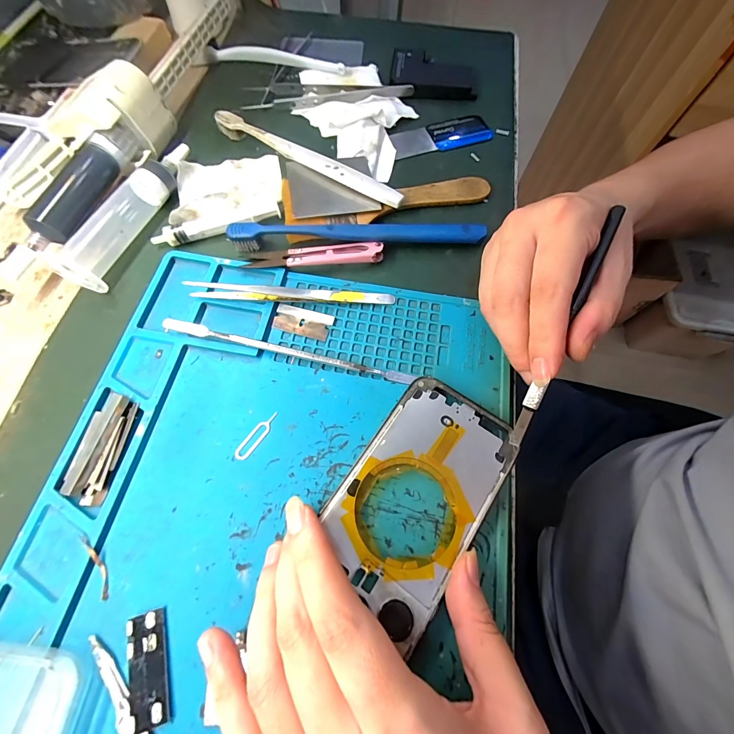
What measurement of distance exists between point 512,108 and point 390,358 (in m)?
0.278

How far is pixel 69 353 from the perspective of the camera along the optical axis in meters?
0.215

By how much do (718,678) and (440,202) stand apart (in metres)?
0.363

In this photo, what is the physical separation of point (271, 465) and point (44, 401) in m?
0.148

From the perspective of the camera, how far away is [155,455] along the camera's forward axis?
0.627 ft

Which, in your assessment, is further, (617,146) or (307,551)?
(617,146)

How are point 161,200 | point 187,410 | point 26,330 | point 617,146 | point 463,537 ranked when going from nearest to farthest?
point 463,537, point 187,410, point 26,330, point 161,200, point 617,146

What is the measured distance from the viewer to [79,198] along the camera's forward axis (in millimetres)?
246

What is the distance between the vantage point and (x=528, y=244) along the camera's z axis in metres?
0.182

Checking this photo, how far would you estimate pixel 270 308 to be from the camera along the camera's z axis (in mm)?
224

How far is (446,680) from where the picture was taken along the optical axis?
0.507 feet

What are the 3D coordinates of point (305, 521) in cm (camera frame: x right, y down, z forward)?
(-2.5, 6.4, 13.9)

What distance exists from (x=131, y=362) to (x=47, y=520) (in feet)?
0.303

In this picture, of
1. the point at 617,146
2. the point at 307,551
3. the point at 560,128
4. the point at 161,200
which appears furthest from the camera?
the point at 560,128

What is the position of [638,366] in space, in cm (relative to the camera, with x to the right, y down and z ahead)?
(87.8, -0.2, 107.5)

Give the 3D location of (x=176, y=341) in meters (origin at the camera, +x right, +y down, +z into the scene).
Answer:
(-0.123, -0.016, 0.215)

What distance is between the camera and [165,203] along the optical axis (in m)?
0.260

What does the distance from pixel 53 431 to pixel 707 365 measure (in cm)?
148.5

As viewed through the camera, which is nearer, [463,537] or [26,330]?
[463,537]

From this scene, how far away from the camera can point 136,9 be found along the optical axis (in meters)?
0.333

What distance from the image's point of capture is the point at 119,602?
163mm

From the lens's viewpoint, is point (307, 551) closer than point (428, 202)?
Yes

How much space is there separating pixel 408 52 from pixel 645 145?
1.524ft
